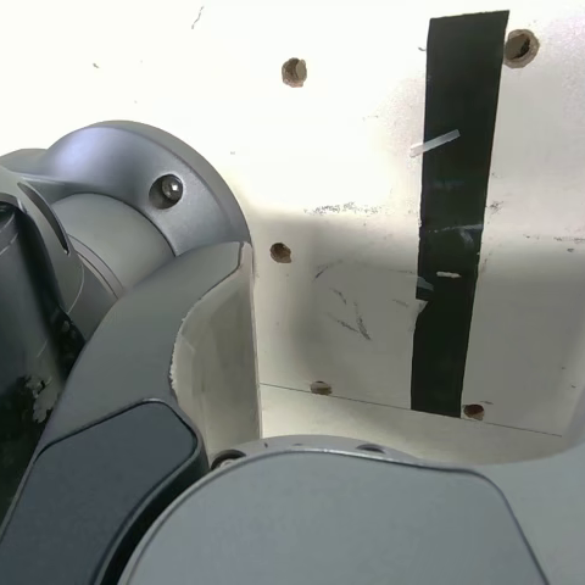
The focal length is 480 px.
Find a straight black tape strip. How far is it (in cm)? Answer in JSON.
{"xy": [464, 45], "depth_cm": 13.3}
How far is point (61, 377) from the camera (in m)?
0.136
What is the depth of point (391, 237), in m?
0.171
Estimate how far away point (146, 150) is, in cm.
17.5
